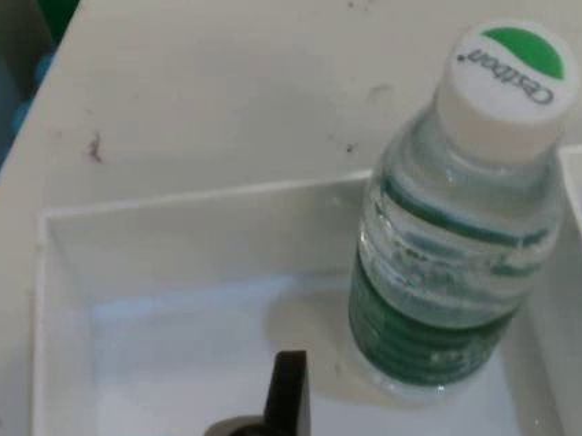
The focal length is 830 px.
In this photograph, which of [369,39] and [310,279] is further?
[369,39]

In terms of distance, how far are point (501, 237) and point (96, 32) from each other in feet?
0.959

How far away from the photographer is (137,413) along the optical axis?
0.343 meters

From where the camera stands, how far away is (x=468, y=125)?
0.196m

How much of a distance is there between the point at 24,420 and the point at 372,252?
0.175 meters

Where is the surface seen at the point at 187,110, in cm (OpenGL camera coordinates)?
(-5.2, 5.4, -42.3)

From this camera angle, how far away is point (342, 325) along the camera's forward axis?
0.361 meters

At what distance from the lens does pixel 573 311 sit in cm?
31.4

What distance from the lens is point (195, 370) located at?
1.153 feet

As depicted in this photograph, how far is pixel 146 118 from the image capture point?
42.1 centimetres

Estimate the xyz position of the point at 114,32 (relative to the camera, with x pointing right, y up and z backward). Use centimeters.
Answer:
(-9.3, 9.9, -45.0)

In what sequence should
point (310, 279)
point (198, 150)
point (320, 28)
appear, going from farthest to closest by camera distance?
1. point (320, 28)
2. point (198, 150)
3. point (310, 279)

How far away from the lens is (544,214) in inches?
9.18

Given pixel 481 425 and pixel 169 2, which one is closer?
pixel 481 425

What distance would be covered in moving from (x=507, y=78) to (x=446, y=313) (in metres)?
0.088

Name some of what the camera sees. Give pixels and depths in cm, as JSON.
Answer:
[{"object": "bottle", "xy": [453, 273], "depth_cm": 23.9}, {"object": "box", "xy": [62, 354], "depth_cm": 29.8}]

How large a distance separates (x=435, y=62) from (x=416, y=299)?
0.707 feet

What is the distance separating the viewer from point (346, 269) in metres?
0.369
